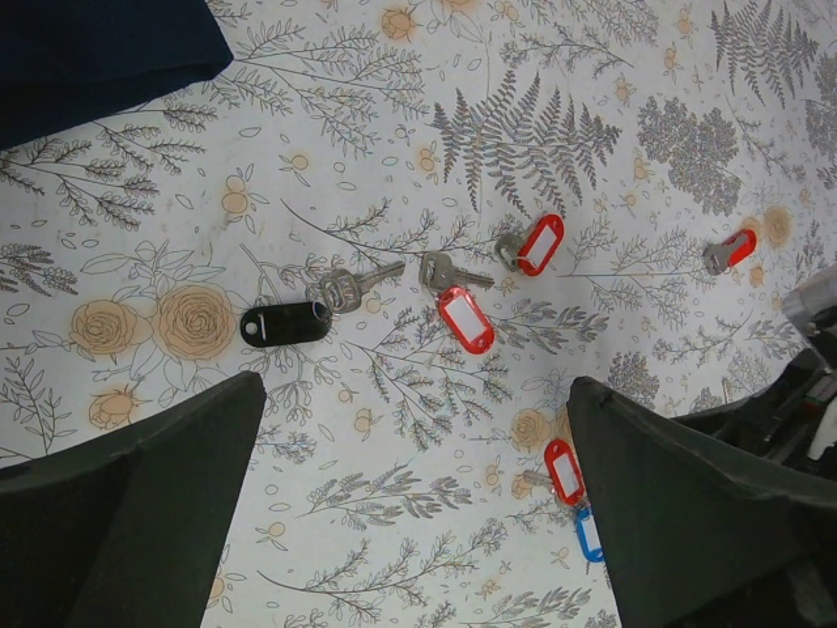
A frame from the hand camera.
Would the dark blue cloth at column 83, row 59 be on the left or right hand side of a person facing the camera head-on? right
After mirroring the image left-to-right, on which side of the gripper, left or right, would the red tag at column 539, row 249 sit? left
